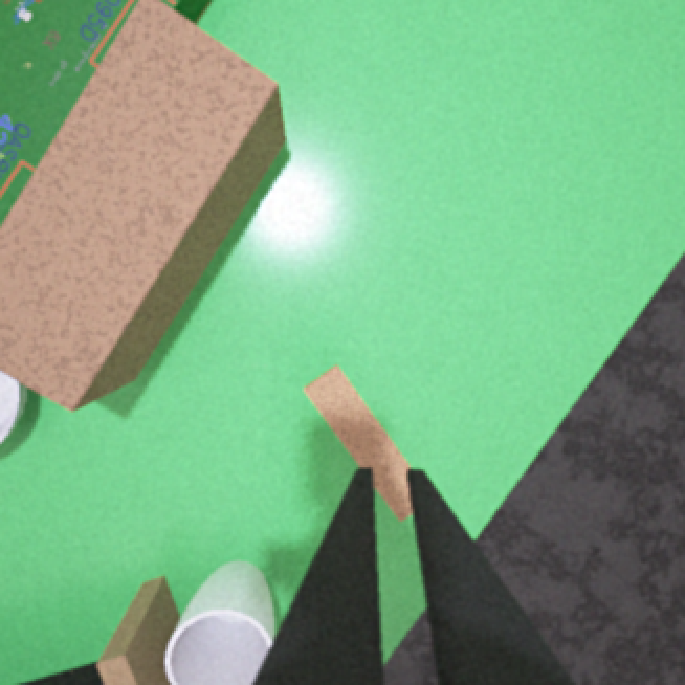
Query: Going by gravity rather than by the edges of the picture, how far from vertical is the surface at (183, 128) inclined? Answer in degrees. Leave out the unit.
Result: 90
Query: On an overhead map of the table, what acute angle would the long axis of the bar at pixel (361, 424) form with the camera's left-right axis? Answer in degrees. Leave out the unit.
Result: 55
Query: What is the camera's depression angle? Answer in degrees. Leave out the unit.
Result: 82
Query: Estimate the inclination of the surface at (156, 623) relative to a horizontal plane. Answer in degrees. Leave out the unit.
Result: 90
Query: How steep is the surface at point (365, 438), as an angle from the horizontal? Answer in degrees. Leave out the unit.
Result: 0
